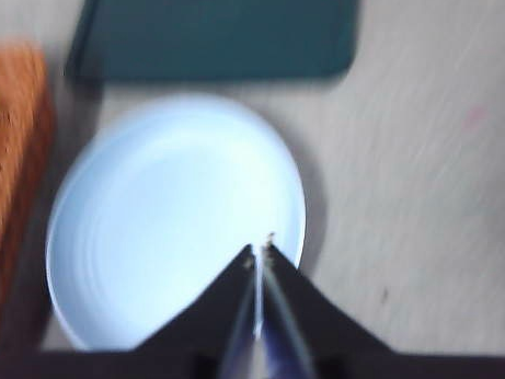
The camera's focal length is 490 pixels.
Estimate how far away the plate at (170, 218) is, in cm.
35.1
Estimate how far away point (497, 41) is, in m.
0.335
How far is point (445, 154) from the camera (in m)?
0.324
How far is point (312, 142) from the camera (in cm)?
35.7
